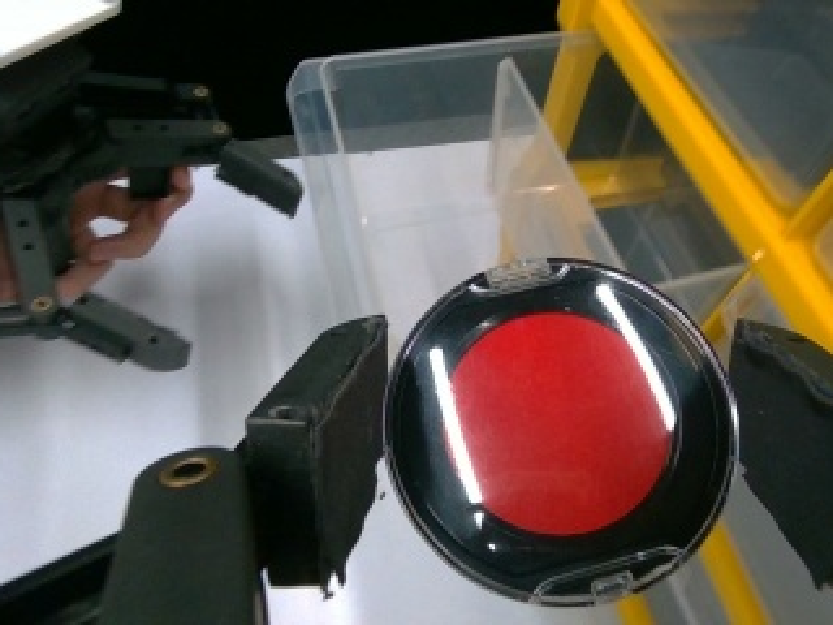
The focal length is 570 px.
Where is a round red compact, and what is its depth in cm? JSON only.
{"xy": [560, 407], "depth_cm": 8.3}
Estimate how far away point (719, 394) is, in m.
0.082
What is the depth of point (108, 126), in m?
0.234
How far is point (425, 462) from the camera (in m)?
0.083
